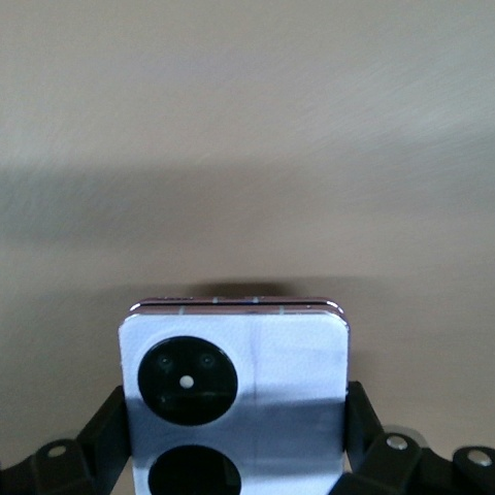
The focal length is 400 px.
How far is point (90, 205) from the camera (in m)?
0.156
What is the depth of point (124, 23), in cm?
14.2
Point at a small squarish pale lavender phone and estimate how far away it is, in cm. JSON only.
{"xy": [236, 382], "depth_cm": 12.5}
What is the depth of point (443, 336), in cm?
16.9
